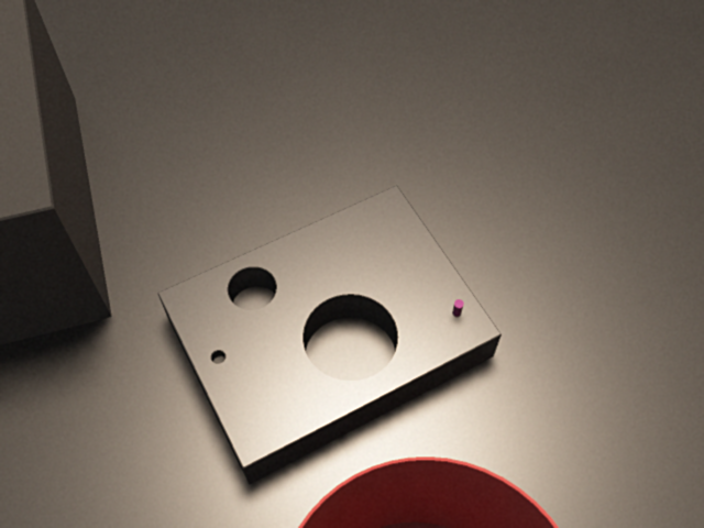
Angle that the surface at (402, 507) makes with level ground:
81 deg
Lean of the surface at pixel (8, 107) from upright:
90 deg
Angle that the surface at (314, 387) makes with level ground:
0 deg
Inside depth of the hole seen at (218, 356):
0.7 cm
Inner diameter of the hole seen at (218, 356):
0.7 cm
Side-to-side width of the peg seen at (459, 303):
0.4 cm
